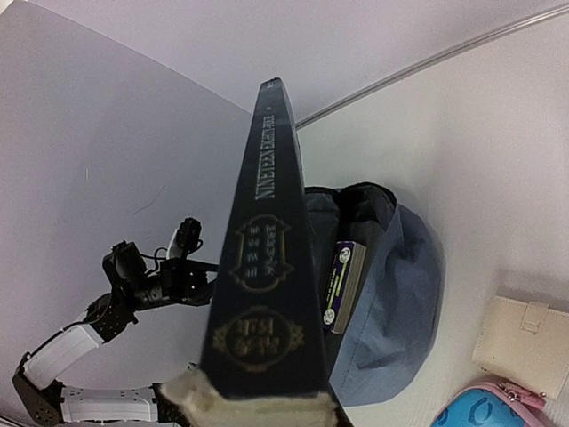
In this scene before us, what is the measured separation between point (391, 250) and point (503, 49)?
37.8 centimetres

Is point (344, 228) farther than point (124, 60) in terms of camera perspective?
No

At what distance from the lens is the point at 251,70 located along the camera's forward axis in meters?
0.717

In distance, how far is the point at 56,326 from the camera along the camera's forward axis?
1.860 ft

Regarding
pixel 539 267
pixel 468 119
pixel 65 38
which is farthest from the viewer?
pixel 65 38

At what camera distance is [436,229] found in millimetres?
368

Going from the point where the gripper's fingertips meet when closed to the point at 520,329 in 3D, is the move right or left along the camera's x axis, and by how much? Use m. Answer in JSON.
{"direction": "right", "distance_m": 0.226}

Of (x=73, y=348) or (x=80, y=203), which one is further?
(x=80, y=203)

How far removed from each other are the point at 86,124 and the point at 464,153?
80.9 centimetres

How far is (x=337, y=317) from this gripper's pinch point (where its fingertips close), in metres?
0.331

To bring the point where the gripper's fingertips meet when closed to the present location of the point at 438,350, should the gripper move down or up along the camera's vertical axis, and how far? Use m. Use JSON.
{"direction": "down", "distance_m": 0.106}

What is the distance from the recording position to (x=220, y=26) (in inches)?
23.30

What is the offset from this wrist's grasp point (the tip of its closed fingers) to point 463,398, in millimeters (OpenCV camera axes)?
(174, 124, 124)

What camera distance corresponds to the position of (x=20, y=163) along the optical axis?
0.550 meters

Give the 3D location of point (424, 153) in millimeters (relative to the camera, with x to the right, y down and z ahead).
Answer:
(225, -93, 429)

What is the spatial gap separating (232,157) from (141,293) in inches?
19.99

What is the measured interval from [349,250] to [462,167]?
199 millimetres

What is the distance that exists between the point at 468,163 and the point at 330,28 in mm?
378

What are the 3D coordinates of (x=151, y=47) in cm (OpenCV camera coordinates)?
(-34.3, -45.1, 70.0)

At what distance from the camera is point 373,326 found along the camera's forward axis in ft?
0.934

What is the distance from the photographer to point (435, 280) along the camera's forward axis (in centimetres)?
32.1

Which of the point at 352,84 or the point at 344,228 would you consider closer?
the point at 344,228

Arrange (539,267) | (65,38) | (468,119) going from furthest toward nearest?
(65,38) > (468,119) > (539,267)

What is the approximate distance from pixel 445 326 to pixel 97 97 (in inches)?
34.52

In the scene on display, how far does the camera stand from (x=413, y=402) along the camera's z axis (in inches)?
11.35

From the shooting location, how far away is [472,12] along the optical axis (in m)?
0.375

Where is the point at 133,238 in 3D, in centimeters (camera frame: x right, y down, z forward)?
(-35.7, 6.2, 70.1)
